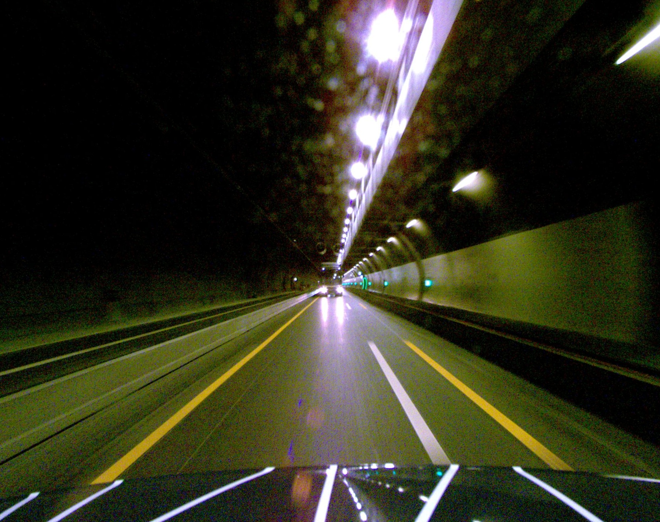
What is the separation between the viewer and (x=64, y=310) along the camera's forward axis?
536 inches

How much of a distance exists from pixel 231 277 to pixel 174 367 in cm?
2971

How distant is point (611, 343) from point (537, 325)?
9.69ft

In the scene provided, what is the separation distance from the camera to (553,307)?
407 inches

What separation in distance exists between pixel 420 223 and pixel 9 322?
60.6ft

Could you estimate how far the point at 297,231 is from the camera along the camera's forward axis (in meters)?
42.5

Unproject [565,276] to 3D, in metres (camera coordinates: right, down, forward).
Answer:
(6.62, 0.43, 9.95)

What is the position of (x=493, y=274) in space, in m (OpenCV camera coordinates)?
(6.72, 0.56, 14.58)

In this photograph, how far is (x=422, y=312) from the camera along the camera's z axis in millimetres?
17708

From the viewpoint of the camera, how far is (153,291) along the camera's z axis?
806 inches

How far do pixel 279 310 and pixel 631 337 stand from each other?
1460 cm

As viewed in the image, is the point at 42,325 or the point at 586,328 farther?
the point at 42,325

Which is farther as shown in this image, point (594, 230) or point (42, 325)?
point (42, 325)

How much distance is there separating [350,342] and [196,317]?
12.5 metres

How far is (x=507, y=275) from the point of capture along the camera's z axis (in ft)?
43.8

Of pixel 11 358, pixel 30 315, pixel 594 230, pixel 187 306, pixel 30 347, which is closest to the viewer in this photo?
pixel 594 230

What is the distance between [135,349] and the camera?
984cm

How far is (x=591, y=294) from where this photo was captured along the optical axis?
8837 mm

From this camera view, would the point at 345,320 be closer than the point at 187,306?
Yes

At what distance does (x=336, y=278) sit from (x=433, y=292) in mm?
19565

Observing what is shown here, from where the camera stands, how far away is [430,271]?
2417cm

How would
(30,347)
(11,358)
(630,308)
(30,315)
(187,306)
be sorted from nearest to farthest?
(630,308) → (11,358) → (30,347) → (30,315) → (187,306)

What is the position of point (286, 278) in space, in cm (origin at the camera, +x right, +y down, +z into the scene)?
(-893, 384, 7552)
